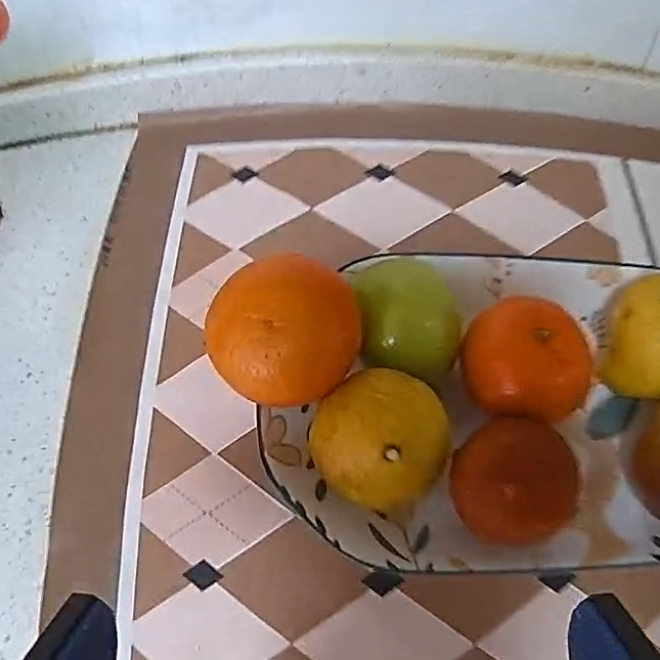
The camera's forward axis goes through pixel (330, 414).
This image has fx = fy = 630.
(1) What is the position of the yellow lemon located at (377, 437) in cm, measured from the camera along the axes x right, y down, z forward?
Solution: (1.4, 0.5, 24.1)
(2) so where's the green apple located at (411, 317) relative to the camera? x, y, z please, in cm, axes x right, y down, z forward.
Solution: (3.1, -4.6, 26.8)
